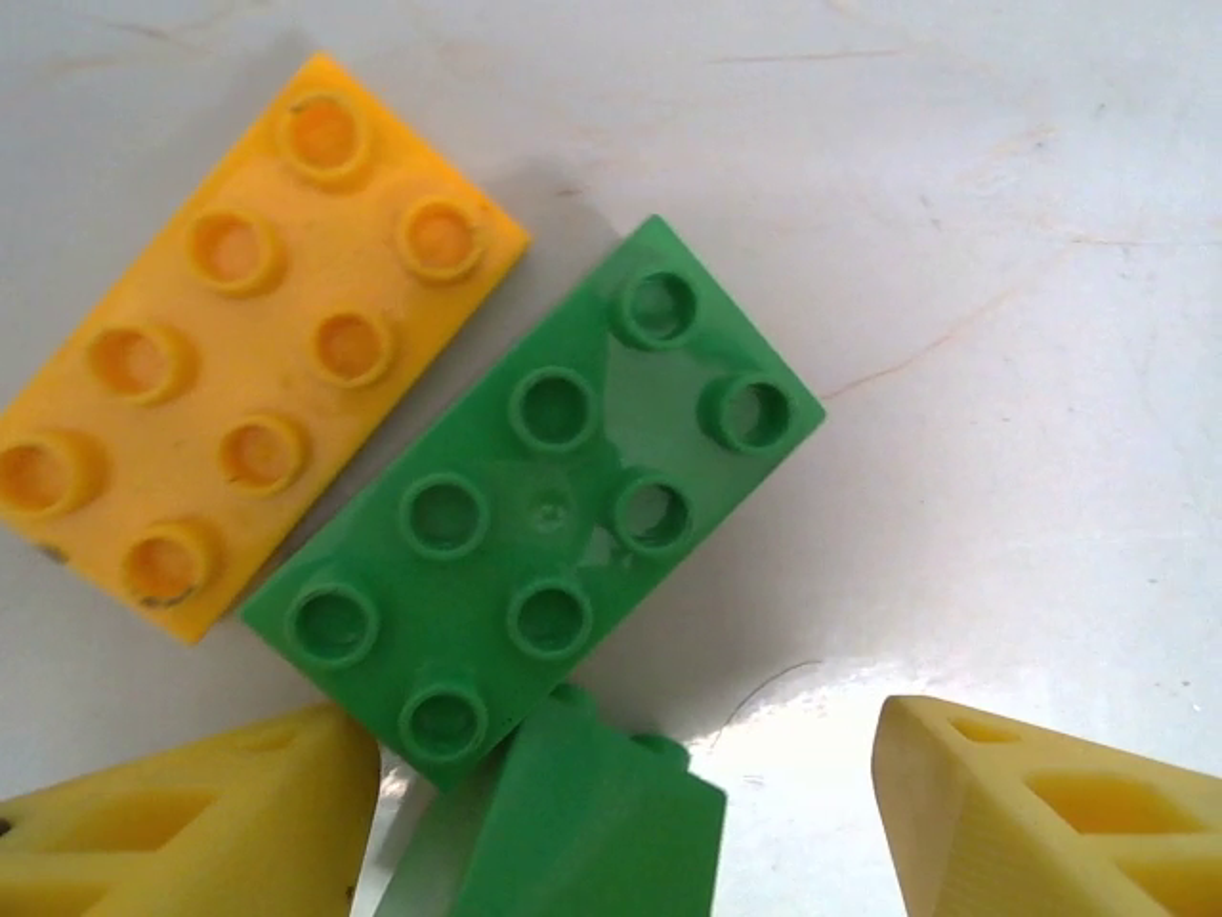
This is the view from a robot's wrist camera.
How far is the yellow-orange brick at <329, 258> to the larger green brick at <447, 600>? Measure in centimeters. approximately 4.1 cm
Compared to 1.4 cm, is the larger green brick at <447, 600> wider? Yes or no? yes
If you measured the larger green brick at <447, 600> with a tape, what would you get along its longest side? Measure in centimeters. approximately 6.2 cm
